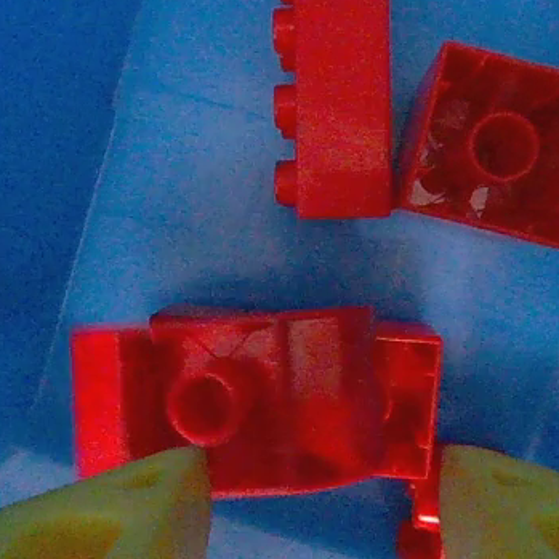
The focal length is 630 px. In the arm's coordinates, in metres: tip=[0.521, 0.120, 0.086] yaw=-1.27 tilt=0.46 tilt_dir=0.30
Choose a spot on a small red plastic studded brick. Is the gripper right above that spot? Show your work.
Small red plastic studded brick: at (332, 31)
Where the gripper would land: (324, 428)
Error right in the picture ≈ 0.003 m
Error up in the picture ≈ 0.078 m
Picture right, in the arm's axes = (cos(yaw), sin(yaw)) = (cos(-1.27), sin(-1.27)) = (0.296, -0.955)
Picture up, in the arm's axes = (-sin(yaw), cos(yaw)) = (0.955, 0.296)
Move = error right × picture right + error up × picture up = 0.003 × (0.296, -0.955) + 0.078 × (0.955, 0.296) = (0.075, 0.020) m
Goal = tip + move = (0.521, 0.120) + (0.075, 0.020) = (0.596, 0.140) m
Length of the move = √(0.075² + 0.020²) = 0.078 m
Lined up (within 0.02 m)? 0.078 ≥ 0.02, so no
